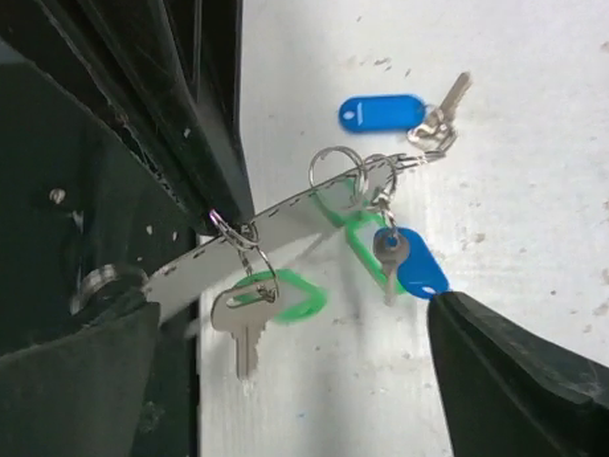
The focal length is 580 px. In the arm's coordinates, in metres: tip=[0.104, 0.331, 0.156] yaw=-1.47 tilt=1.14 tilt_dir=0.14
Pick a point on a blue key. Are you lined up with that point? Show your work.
Blue key: pixel (374, 113)
Going straight down, the gripper lands at: (315, 344)
Gap right in the picture ~ 0.033 m
Gap up in the picture ~ 0.127 m
Picture right, in the arm's axes = (cos(yaw), sin(yaw)) = (cos(-1.47), sin(-1.47)) = (0.101, -0.995)
Picture up, in the arm's axes = (-sin(yaw), cos(yaw)) = (0.995, 0.101)
Move = gap right * picture right + gap up * picture up = 0.033 * (0.101, -0.995) + 0.127 * (0.995, 0.101) = (0.130, -0.020) m
New position = tip + move = (0.104, 0.331) + (0.130, -0.020) = (0.234, 0.311) m
Length of the move = sqrt(0.130**2 + (-0.020)**2) = 0.132 m
Lined up (within 0.02 m)? 0.132 >= 0.02, so no
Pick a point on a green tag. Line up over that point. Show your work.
Green tag: pixel (303, 310)
Going straight down, the gripper lands at: (315, 344)
Gap right in the picture ~ -0.006 m
Gap up in the picture ~ 0.017 m
Picture right, in the arm's axes = (cos(yaw), sin(yaw)) = (cos(-1.47), sin(-1.47)) = (0.101, -0.995)
Picture up, in the arm's axes = (-sin(yaw), cos(yaw)) = (0.995, 0.101)
Move = gap right * picture right + gap up * picture up = -0.006 * (0.101, -0.995) + 0.017 * (0.995, 0.101) = (0.016, 0.008) m
New position = tip + move = (0.104, 0.331) + (0.016, 0.008) = (0.120, 0.339) m
Length of the move = sqrt(0.016**2 + 0.008**2) = 0.018 m
Lined up to begin with (within 0.02 m)? 0.018 < 0.02, so yes
